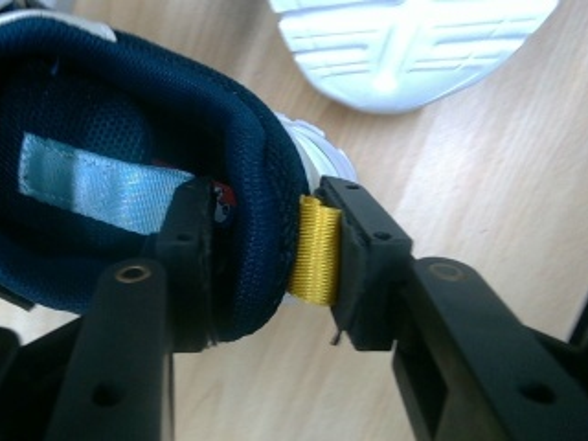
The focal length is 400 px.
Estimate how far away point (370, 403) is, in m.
0.175
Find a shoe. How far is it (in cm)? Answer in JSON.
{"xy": [46, 124], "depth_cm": 9.9}
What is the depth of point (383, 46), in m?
0.129
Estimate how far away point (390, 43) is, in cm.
12.8
